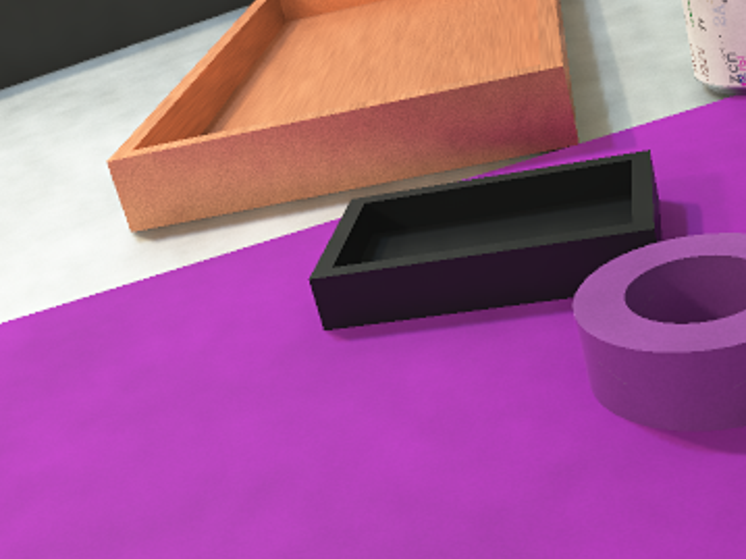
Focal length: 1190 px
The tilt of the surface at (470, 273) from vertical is 0°.
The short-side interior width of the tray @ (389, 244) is 46 mm.
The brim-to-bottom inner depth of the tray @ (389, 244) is 11 mm.
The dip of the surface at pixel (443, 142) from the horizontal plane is 90°.
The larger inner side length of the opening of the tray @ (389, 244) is 84 mm.
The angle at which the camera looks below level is 24°.
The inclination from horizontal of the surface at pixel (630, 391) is 90°.
